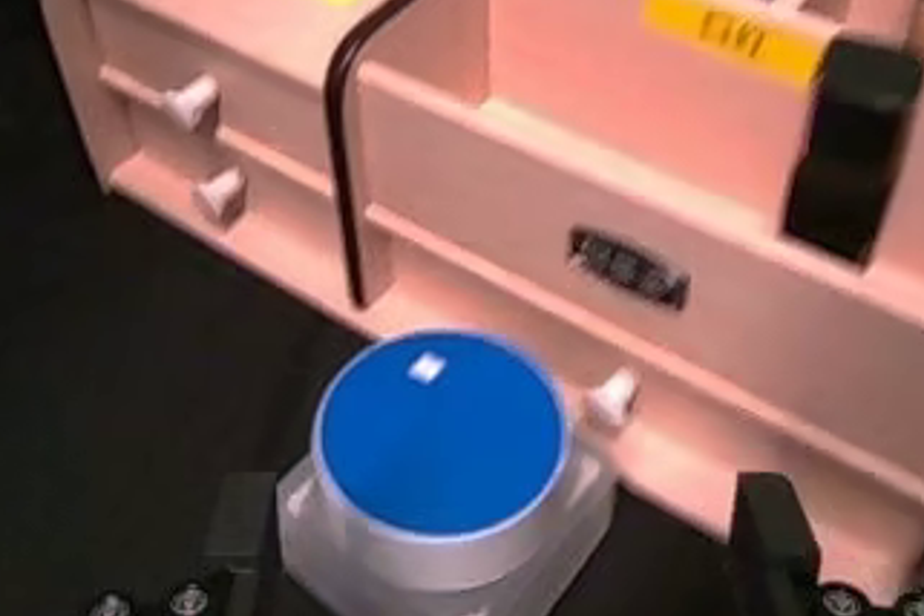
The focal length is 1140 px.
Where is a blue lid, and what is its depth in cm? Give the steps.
Pixel: (438, 430)
Edges: (315, 434), (565, 434)
Size in pixels = 565 - 315 = 250 px
Actual size ~ 5.2 cm
Depth = focal length * actual size / size in pixels = 1140 * 5.2 / 250 = 23.7 cm
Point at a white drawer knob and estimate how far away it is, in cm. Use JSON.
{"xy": [220, 194], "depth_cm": 34.2}
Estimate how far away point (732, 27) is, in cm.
27.0
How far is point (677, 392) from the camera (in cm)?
27.3
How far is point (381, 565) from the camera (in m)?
0.227
